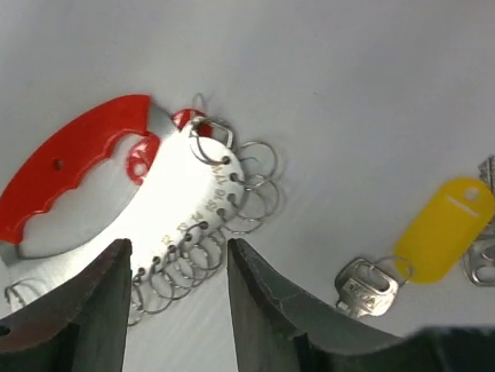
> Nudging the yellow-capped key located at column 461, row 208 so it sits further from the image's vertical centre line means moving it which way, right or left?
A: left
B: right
B
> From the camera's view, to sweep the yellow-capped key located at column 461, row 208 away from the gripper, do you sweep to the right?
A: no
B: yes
B
